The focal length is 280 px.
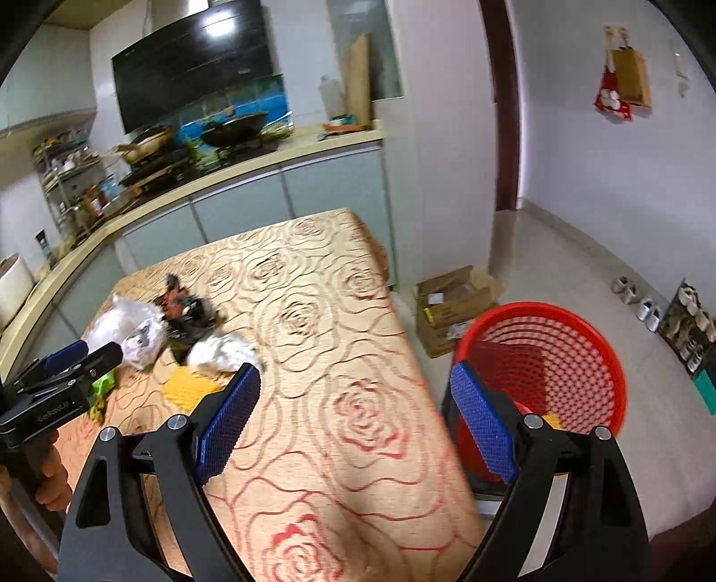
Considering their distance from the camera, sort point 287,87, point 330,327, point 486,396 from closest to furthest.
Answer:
point 486,396
point 330,327
point 287,87

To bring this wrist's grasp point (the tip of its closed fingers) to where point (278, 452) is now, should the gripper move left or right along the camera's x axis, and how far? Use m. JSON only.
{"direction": "left", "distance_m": 0.066}

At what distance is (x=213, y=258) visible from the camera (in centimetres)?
50.0

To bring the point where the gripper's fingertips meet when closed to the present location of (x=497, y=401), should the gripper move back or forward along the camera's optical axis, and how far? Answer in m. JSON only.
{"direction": "back", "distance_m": 0.049}

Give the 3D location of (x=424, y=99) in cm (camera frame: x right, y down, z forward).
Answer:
(19.0, -54.1, 61.0)

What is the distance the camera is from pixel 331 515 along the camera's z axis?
0.152m

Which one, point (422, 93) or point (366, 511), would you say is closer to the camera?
point (366, 511)

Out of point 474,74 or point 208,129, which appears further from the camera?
point 208,129

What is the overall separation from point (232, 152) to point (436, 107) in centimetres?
88.6

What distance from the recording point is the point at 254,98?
108.7 centimetres

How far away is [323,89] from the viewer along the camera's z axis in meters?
1.125

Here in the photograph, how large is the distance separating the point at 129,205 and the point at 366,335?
1.454 m

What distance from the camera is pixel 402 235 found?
1.056 m

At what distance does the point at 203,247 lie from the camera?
550 mm

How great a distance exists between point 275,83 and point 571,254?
2007 millimetres

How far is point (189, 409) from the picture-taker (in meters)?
0.223

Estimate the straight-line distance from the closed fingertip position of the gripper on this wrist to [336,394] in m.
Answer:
0.122

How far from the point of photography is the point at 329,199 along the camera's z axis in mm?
996

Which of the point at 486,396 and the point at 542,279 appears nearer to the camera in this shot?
the point at 486,396

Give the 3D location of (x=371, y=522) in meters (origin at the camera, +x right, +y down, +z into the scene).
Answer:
(0.011, 0.161, 0.145)

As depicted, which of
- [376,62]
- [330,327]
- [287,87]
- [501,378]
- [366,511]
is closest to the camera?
[366,511]

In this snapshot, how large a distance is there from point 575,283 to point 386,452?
1.570 metres

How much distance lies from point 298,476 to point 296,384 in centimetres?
9.2

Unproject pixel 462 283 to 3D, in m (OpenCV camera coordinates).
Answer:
(0.408, -0.040, 1.002)

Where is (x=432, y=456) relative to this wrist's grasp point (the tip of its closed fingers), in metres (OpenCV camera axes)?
(0.057, 0.087, 0.048)

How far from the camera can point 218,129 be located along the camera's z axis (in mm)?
810

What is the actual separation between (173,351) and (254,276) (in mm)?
187
